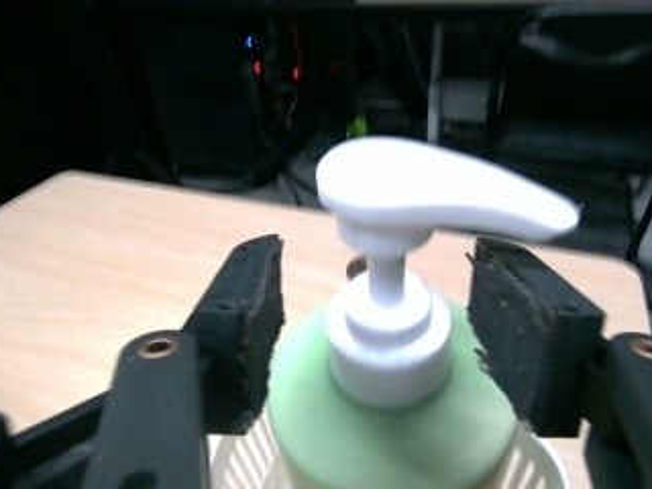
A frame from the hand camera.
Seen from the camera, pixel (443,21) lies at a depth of 95.8 centimetres.
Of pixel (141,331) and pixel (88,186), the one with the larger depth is pixel (88,186).
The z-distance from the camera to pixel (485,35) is 170.4 centimetres.
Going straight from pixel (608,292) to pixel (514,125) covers 85.7 centimetres.
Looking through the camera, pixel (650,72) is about 93.9 centimetres away.
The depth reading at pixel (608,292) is 39.9 centimetres.
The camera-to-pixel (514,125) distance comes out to 114.3 centimetres.
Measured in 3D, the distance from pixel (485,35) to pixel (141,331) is 175.8 centimetres.
